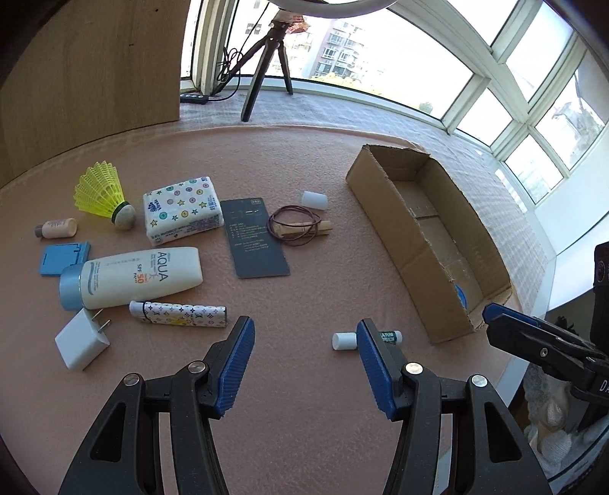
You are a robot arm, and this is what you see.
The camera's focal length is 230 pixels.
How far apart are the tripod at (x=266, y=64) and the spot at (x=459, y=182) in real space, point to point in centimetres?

The spot at (x=459, y=182) lies at a distance from the tripod at (x=266, y=64) of about 52.4cm.

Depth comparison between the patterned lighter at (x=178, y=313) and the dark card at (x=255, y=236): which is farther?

Ranking the patterned lighter at (x=178, y=313) and the dark card at (x=255, y=236) by depth, the farther comes out as the dark card.

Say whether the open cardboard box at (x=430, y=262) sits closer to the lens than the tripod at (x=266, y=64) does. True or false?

true

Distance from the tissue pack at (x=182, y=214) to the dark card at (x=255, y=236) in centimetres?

The tissue pack at (x=182, y=214) lies at a distance from the dark card at (x=255, y=236) of about 7.6cm.

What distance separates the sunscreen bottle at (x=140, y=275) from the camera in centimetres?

The camera sees the sunscreen bottle at (x=140, y=275) at a depth of 15.3cm.

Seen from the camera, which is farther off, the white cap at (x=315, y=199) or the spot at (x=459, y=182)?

Seen from the camera, of the white cap at (x=315, y=199) and the spot at (x=459, y=182) the further one is the spot at (x=459, y=182).

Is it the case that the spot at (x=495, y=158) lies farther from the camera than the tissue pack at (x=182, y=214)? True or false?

true

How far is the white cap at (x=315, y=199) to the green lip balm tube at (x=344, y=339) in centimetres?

From the white cap at (x=315, y=199) to the green lip balm tube at (x=344, y=339) it is 15.9cm.

